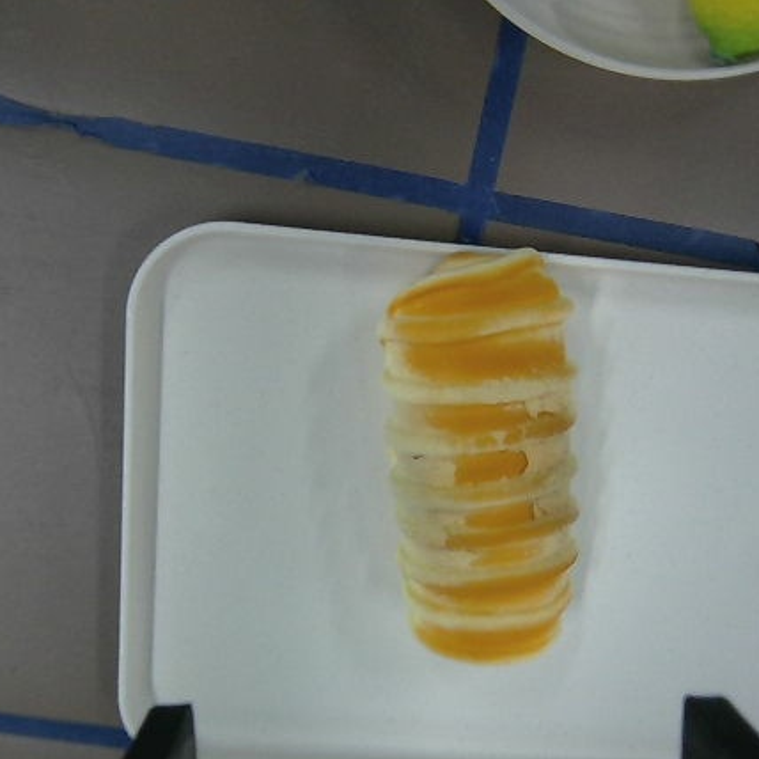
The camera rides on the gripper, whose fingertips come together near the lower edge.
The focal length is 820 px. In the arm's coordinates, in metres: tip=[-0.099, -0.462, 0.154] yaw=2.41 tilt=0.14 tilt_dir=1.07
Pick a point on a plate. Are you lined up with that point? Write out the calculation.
Plate: pixel (756, 444)
Where the gripper would land: (395, 501)
Offset right in the image: about 0.141 m
Offset up in the image: about 0.010 m
Image right, in the arm's axes = (cos(yaw), sin(yaw)) = (cos(2.41), sin(2.41)) = (-0.744, 0.668)
Image up, in the arm's axes = (-sin(yaw), cos(yaw)) = (-0.668, -0.744)
Move = offset right * image right + offset up * image up = 0.141 * (-0.744, 0.668) + 0.010 * (-0.668, -0.744) = (-0.112, 0.087) m
New position = tip + move = (-0.099, -0.462) + (-0.112, 0.087) = (-0.211, -0.375) m
Distance to move = sqrt((-0.112)^2 + 0.087^2) = 0.142 m
Lined up (within 0.02 m)? 0.142 >= 0.02, so no
